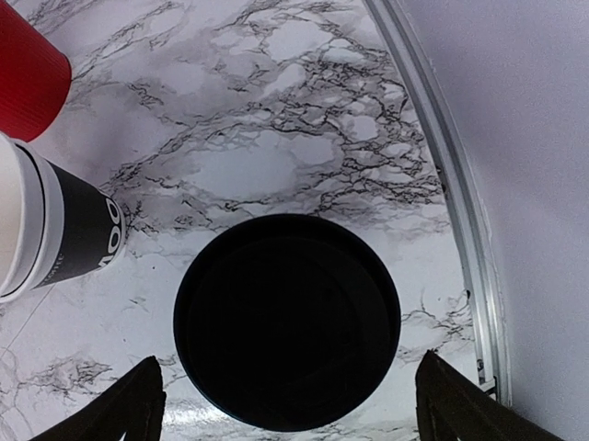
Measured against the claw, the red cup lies left.
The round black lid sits 2.3 cm from the gripper's fingertips.
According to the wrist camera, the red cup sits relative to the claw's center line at 11.6 cm up.
